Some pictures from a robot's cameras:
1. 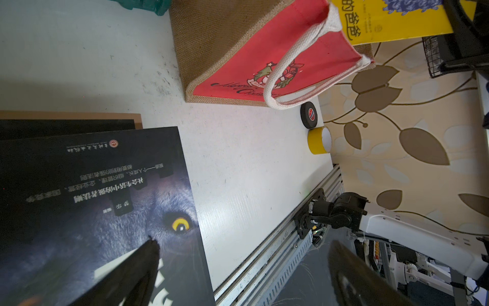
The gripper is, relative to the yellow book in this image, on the left.
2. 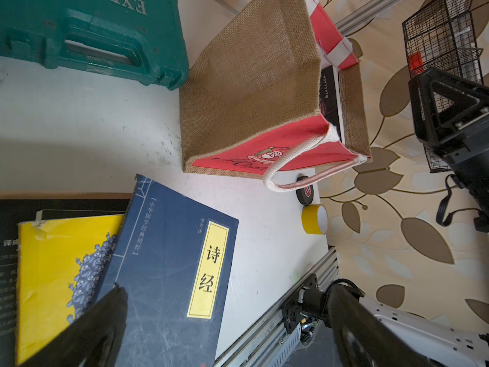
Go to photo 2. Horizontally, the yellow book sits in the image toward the left.
